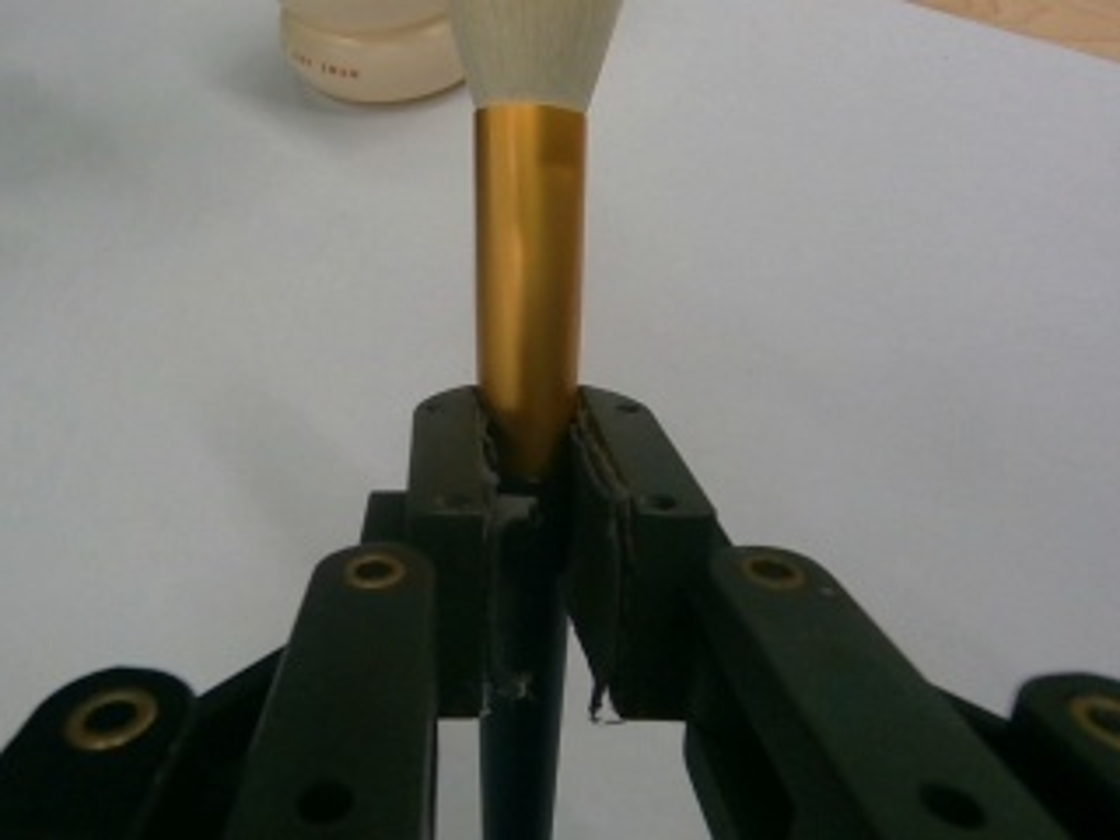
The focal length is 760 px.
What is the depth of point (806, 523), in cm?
19.8
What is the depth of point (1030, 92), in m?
0.289
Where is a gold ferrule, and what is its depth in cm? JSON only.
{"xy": [526, 134], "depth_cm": 8.6}
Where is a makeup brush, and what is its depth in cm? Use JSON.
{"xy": [533, 43], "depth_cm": 8.3}
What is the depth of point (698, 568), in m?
0.074
